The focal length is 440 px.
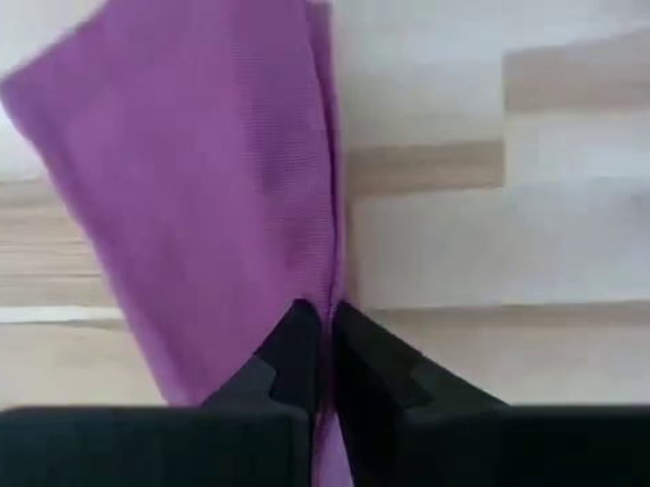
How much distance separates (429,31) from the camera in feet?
0.49

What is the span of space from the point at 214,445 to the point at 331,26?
148 mm

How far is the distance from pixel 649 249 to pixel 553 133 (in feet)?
0.17

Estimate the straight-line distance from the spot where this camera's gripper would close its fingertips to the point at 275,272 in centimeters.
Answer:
6.2

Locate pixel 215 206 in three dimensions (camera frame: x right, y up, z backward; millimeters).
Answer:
(-43, 14, -167)

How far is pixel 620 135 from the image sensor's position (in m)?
0.15

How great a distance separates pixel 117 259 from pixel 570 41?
0.602 ft

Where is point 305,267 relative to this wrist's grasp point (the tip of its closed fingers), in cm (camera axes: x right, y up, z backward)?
(-0.8, 1.2, -5.1)

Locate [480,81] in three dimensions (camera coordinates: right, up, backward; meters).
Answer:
(0.051, 0.054, -0.150)

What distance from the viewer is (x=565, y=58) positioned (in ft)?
0.48

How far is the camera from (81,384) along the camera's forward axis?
0.651ft

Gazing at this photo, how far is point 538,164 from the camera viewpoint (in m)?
0.15

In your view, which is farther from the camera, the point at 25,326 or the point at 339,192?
the point at 25,326

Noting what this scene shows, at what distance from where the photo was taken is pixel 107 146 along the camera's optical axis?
6.64 inches

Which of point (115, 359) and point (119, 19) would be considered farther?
point (115, 359)

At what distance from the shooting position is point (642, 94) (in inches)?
5.77

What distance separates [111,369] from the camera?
0.19 metres

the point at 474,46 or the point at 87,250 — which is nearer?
the point at 474,46

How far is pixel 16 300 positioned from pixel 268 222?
131 millimetres

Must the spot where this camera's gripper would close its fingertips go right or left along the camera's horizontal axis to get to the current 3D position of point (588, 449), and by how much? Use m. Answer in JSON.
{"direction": "right", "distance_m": 0.021}

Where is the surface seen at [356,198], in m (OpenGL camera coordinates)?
(0.011, 0.017, -0.164)

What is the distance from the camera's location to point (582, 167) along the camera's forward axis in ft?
0.50

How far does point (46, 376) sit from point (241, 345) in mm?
105

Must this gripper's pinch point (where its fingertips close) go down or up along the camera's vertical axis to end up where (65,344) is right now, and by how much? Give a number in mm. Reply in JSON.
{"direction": "down", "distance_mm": 27}

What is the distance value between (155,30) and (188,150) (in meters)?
0.04
